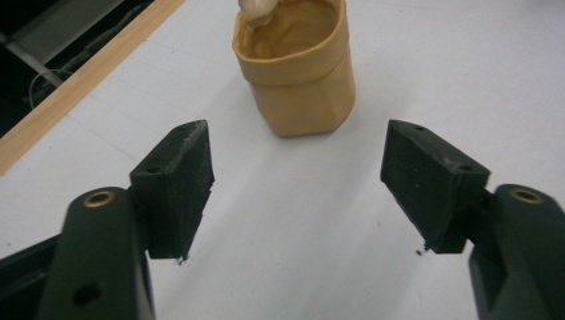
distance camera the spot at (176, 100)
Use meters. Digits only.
0.270
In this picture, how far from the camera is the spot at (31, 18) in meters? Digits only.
1.205
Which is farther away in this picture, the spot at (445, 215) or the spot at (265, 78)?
spot at (265, 78)
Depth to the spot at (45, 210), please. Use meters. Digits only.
0.241
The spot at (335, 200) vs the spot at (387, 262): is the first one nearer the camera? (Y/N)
N
